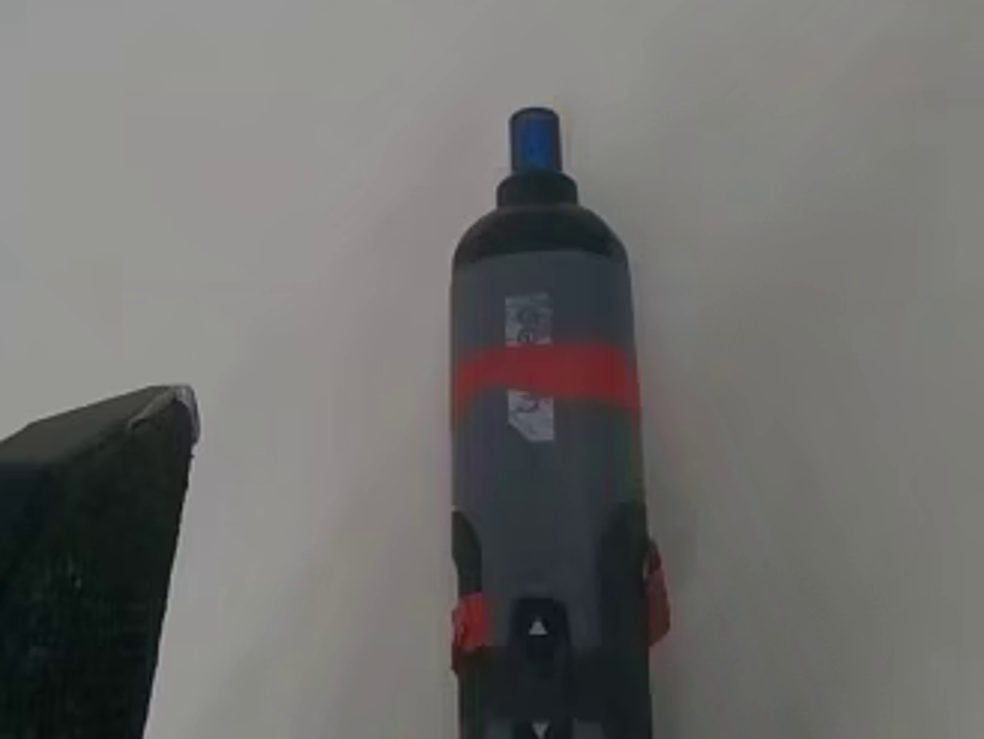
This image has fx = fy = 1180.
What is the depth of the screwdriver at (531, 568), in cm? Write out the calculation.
Physical span ~ 3.0 cm
Edges: (455, 569), (661, 567)
Span in the image = sqrt((661 - 455)**2 + (569 - 567)**2) = 206 px
Distance = focal length * physical span / span in the image = 1180 * 3.0 / 206 = 17.2 cm
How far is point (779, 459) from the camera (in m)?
0.187
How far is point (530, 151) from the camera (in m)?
0.204
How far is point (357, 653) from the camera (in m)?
0.184
